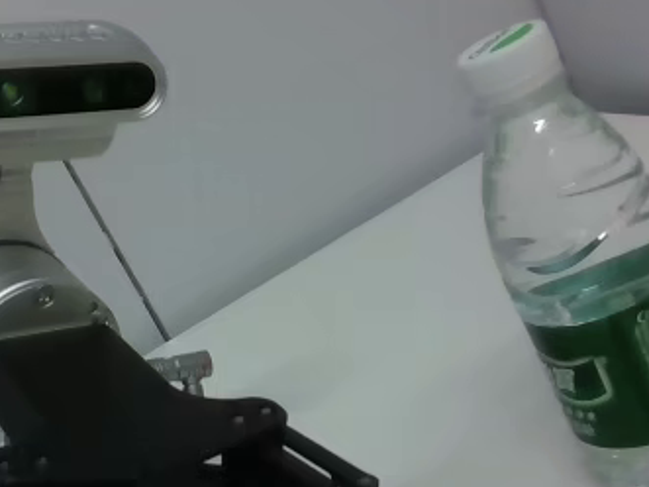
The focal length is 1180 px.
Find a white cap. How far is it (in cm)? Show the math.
Location: (514, 57)
Edges: (470, 84), (554, 41)
Span in pixels = sqrt((554 - 470)^2 + (84 - 41)^2) = 94 px
Real span: about 3.0 cm
Depth = focal length * real span / span in pixels = 1180 * 3.0 / 94 = 37.7 cm
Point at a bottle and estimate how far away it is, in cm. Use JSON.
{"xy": [581, 228], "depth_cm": 40.3}
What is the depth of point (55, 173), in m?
0.837
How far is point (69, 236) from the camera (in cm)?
84.9
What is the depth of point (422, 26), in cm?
87.2
